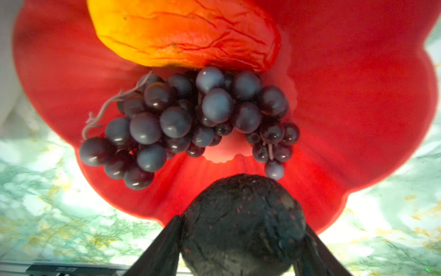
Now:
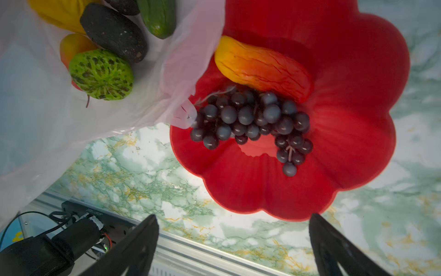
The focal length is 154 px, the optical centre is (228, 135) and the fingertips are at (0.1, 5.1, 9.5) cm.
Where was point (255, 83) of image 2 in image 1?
[179, 58]
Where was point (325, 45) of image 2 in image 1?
out of view
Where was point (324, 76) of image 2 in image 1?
[294, 8]
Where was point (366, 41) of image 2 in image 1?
out of view
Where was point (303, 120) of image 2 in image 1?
[275, 99]
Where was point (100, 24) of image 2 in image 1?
out of view
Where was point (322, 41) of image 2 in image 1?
out of view
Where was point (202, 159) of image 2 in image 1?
[152, 192]
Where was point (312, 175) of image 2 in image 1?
[307, 171]
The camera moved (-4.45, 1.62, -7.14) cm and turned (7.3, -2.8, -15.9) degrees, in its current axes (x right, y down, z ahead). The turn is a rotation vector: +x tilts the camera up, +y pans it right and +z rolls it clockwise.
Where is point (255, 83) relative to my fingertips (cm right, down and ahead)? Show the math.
In image 1: (179, 58)
Lens distortion: small
Without the rotation = (179, 58) rotated by (-7.3, 2.8, 15.9) degrees = (208, 73)
Disparity in x = 208 − 255 = -47 px
Pixels from centre = 208 − 228 = -20 px
Depth = (focal length × move right − pixels from centre × move ahead) ÷ disparity = (154 × (-4.45) − (-20) × (-7.14)) ÷ (-47) = (-685.3 − 142.8) ÷ (-47) = -828.1 ÷ (-47) = 17.6 cm
Right of the camera ≈ 3.0 cm
Down from the camera ≈ -5.5 cm
From the fingertips = (right, down, depth) − fingertips = (3.0, -5.5, 17.6) − (0.1, 5.1, 9.5) = (2.9, -10.6, 8.1) cm
Between the fingers? no
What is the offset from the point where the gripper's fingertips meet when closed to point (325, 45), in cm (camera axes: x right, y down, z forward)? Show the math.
In image 1: out of view, so can't triangulate
Depth by eye ≈ 16.7 cm
Right of the camera ≈ 10.4 cm
Down from the camera ≈ -9.0 cm
From the fingertips = (right, down, depth) − fingertips = (10.4, -9.0, 16.7) − (0.1, 5.1, 9.5) = (10.3, -14.1, 7.2) cm
Between the fingers? no
